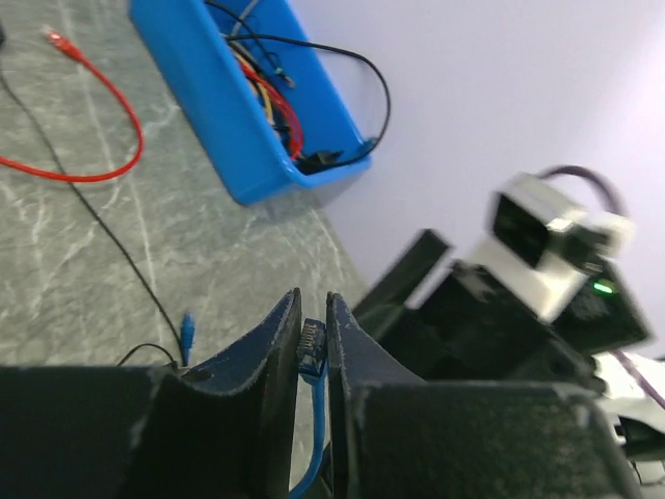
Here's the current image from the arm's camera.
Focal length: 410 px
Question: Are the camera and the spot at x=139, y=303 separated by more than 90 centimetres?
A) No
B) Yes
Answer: A

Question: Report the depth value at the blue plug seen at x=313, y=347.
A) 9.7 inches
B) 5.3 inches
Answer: B

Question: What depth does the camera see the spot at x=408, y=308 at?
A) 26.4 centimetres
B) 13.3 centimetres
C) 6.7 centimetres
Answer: A

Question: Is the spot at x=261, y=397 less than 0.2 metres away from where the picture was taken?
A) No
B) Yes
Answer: B

